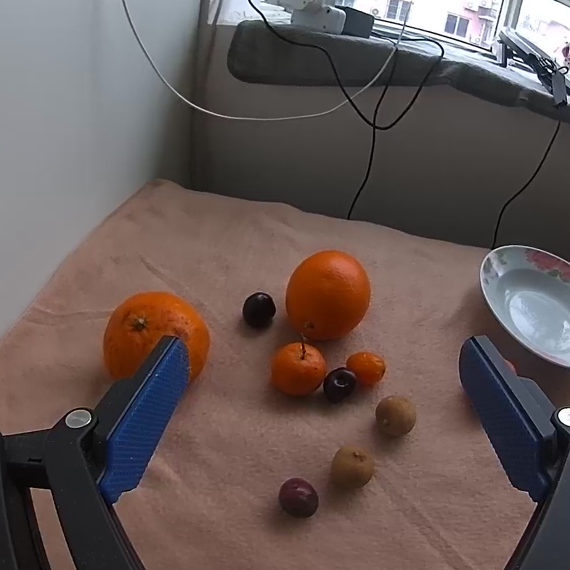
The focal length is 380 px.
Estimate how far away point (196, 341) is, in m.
0.23
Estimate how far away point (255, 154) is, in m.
0.56
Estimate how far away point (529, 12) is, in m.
1.01
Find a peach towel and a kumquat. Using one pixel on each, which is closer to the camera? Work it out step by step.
Peach towel: pixel (221, 534), depth ~ 15.5 cm
Kumquat: pixel (366, 367), depth ~ 25.8 cm
Depths: 15.5 < 25.8
Answer: peach towel
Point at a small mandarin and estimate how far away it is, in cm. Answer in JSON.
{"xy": [297, 369], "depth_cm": 23.9}
